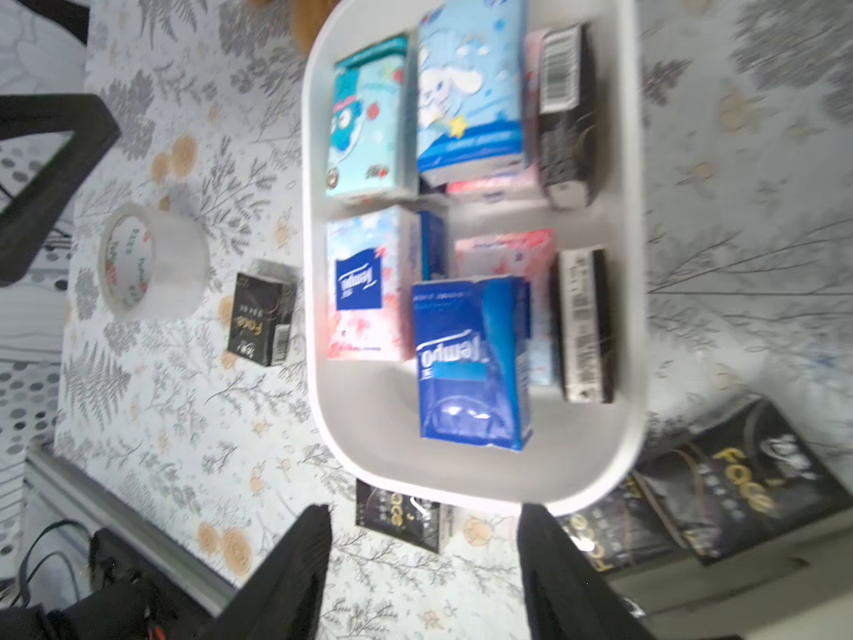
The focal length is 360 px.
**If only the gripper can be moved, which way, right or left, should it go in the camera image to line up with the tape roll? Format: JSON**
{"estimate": "left"}

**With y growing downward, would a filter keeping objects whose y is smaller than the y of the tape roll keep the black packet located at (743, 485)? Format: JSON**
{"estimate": "no"}

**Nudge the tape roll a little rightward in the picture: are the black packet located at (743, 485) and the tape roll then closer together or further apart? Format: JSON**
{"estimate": "closer together"}

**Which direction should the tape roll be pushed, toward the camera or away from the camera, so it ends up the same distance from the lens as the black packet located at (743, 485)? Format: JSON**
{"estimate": "toward the camera"}

